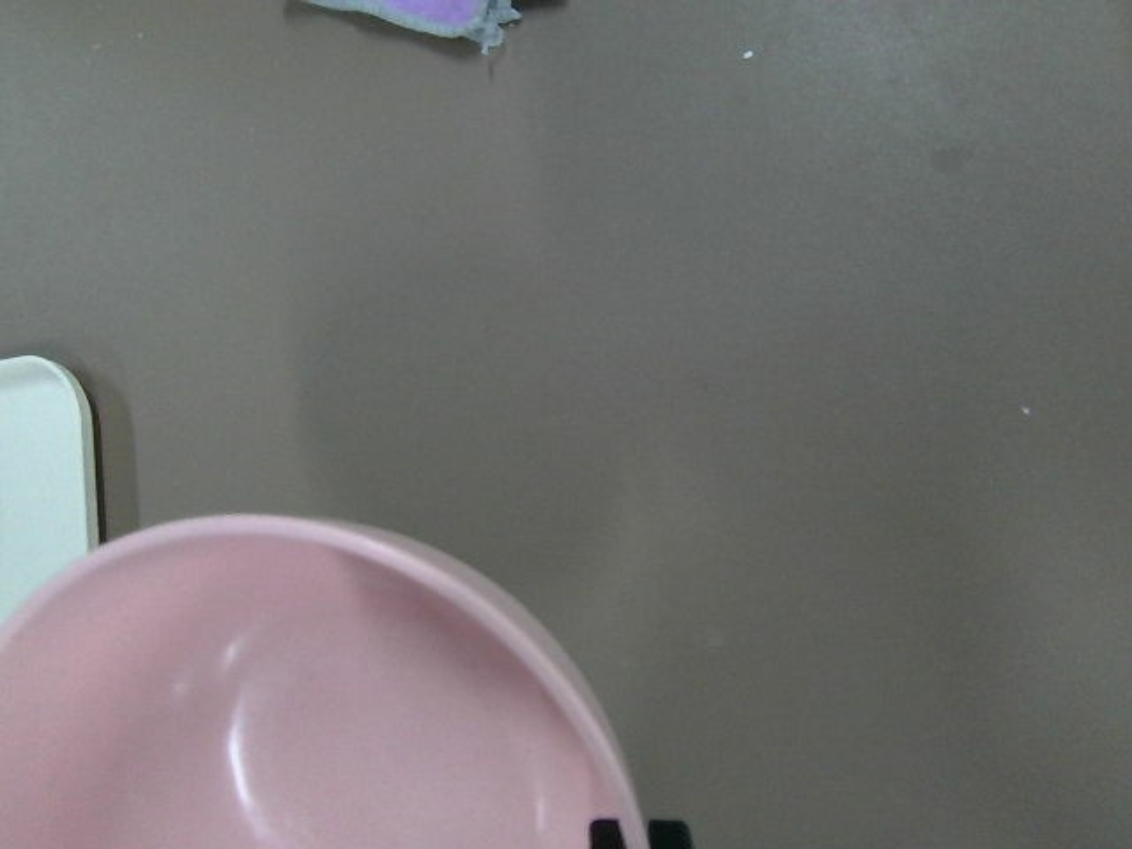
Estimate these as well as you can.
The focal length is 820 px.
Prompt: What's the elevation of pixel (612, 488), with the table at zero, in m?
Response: Roughly 0.000 meters

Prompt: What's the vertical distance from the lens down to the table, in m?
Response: Roughly 0.303 meters

